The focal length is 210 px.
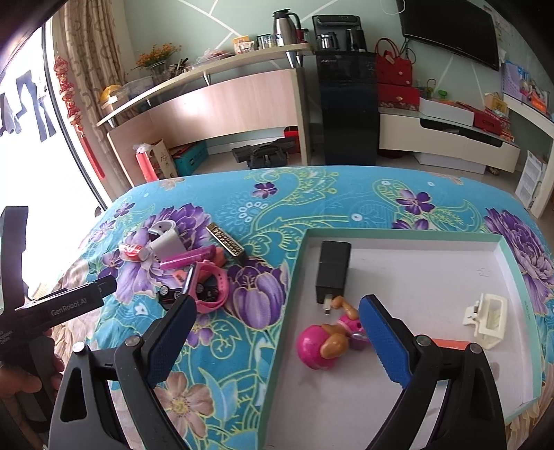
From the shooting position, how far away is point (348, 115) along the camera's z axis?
3.231ft

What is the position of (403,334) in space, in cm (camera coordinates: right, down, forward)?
(5.3, 4.0, 7.0)

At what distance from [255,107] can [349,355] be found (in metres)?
1.426

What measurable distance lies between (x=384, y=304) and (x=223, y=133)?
152.7cm

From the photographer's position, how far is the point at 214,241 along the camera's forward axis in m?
0.297

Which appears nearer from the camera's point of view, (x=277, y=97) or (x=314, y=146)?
(x=277, y=97)

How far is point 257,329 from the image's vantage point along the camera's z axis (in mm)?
198

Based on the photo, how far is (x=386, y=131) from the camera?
1.007m

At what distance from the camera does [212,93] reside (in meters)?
1.144

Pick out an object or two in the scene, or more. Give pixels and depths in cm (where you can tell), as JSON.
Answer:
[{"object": "floral blanket", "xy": [312, 194], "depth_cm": 32.4}, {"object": "shallow box", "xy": [519, 277]}]

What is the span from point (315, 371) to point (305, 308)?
6.6 centimetres

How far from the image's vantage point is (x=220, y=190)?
15.06 inches

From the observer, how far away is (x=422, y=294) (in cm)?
18.1

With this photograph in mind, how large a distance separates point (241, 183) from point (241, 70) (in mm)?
1374

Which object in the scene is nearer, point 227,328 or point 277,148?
point 227,328

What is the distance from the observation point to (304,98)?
0.939 metres

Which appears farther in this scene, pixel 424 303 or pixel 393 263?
pixel 393 263

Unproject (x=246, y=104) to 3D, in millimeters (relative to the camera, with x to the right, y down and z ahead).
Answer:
(-198, -876, 1189)
